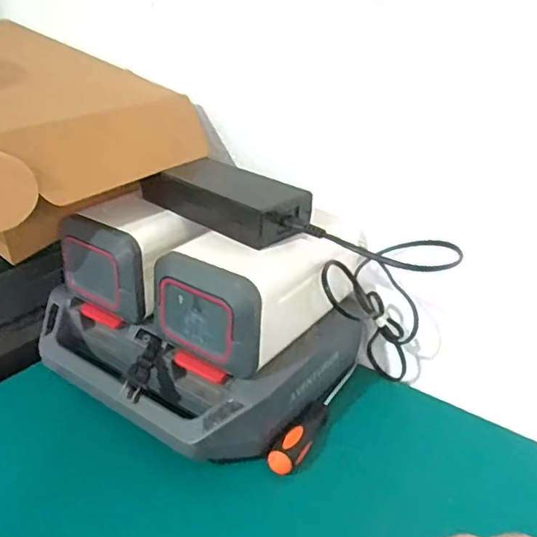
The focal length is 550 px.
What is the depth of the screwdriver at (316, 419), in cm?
53.0
